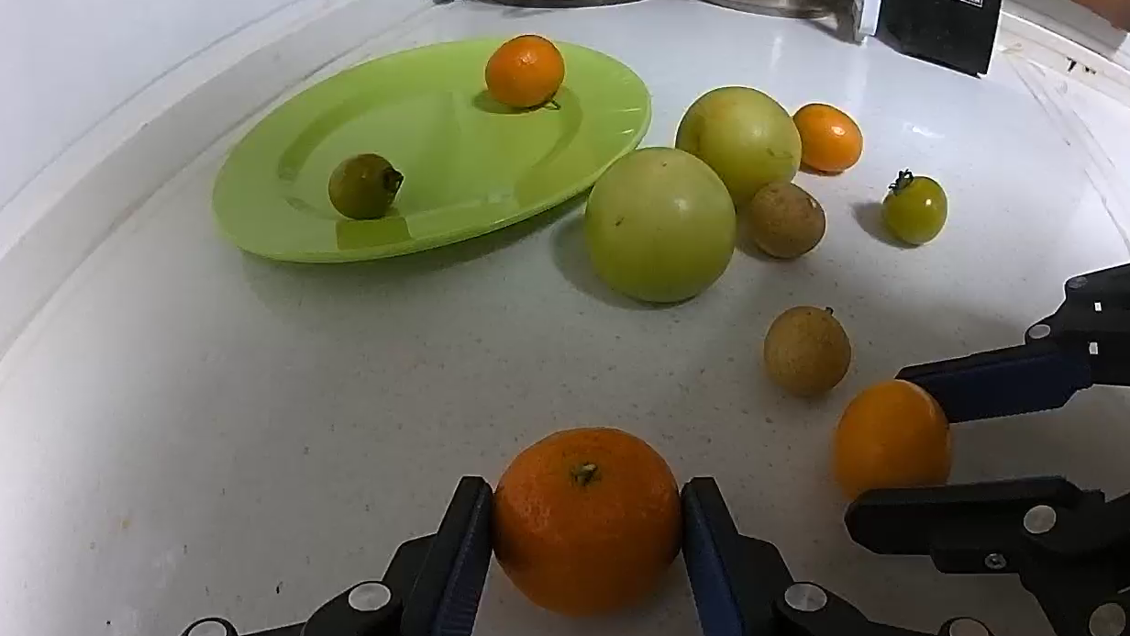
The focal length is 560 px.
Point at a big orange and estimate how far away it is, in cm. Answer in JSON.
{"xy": [584, 530], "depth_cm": 10.2}
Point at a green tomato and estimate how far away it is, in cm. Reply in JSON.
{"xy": [915, 206], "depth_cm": 18.9}
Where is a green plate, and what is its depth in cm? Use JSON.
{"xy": [482, 165], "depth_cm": 24.2}
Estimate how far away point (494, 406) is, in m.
0.162
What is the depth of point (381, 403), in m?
0.164
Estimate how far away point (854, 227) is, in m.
0.212
